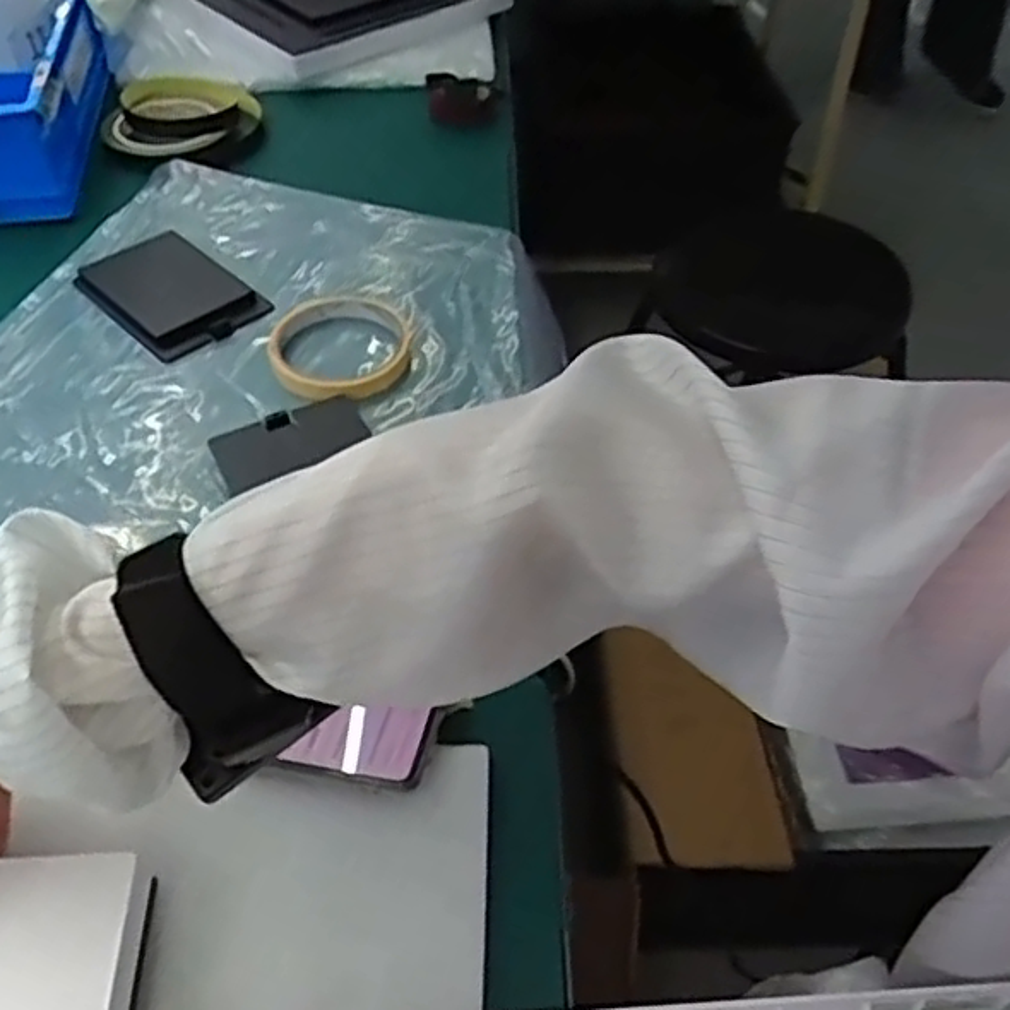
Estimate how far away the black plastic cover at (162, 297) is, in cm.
65.3
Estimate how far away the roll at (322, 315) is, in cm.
60.5
